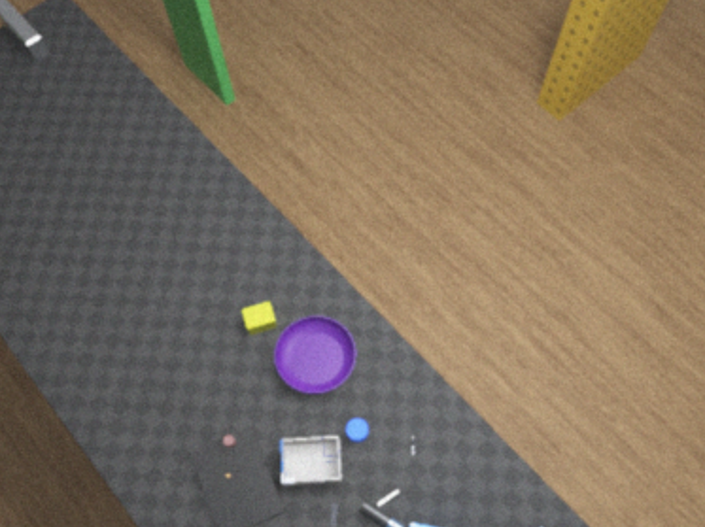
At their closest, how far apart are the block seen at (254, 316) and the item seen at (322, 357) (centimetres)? 2.3 cm
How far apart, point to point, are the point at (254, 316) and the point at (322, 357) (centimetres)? 13.5 cm
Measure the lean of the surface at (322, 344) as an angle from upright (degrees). 89 deg
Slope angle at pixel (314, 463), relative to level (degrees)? 0 deg
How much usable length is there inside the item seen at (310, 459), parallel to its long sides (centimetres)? 8.6 cm
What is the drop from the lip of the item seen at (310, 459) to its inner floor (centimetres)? 3.2 cm
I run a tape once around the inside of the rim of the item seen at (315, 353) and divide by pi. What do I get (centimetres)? 13.2 cm
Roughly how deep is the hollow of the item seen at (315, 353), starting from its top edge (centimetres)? 2.4 cm
